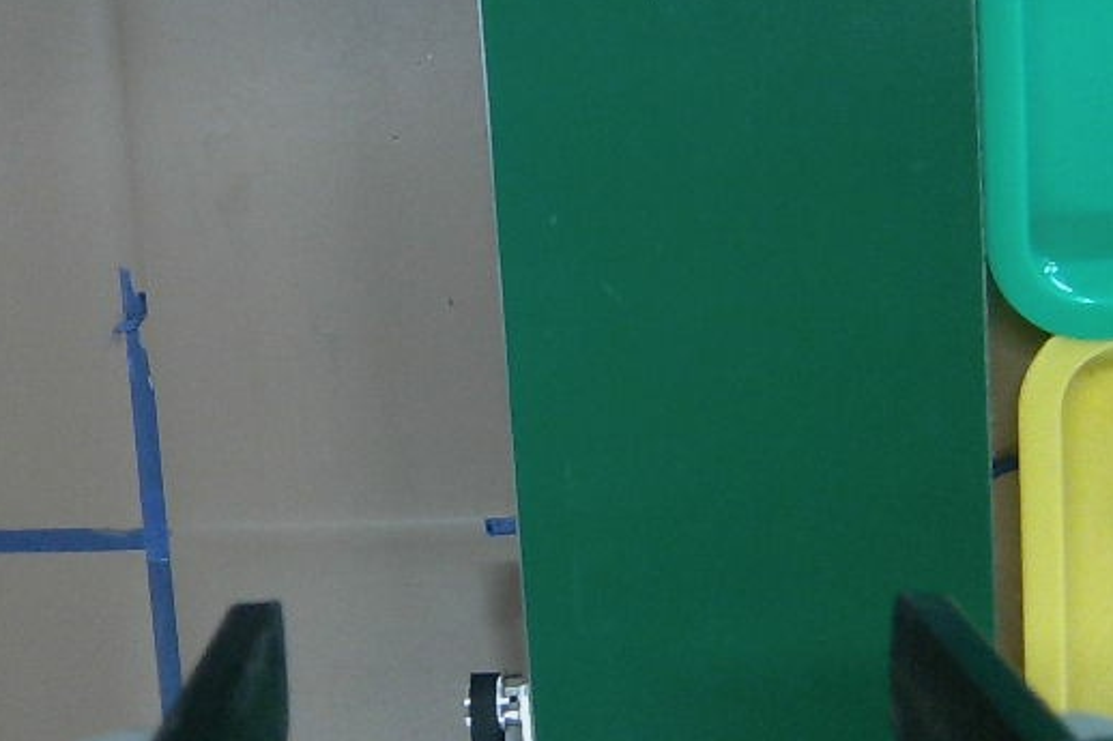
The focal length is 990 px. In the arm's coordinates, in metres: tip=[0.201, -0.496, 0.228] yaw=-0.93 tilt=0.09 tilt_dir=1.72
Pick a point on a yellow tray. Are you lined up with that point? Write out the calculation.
Yellow tray: pixel (1103, 402)
Where the gripper would land: (587, 420)
Gap right in the image ≈ 0.192 m
Gap up in the image ≈ -0.008 m
Image right, in the arm's axes = (cos(yaw), sin(yaw)) = (cos(-0.93), sin(-0.93)) = (0.598, -0.802)
Image up, in the arm's axes = (-sin(yaw), cos(yaw)) = (0.802, 0.598)
Move = gap right × image right + gap up × image up = 0.192 × (0.598, -0.802) + (-0.008) × (0.802, 0.598) = (0.108, -0.159) m
New position = tip + move = (0.201, -0.496) + (0.108, -0.159) = (0.309, -0.655) m
Distance to move = √(0.108² + (-0.159)²) = 0.192 m
Lined up (within 0.02 m)? 0.192 ≥ 0.02, so no
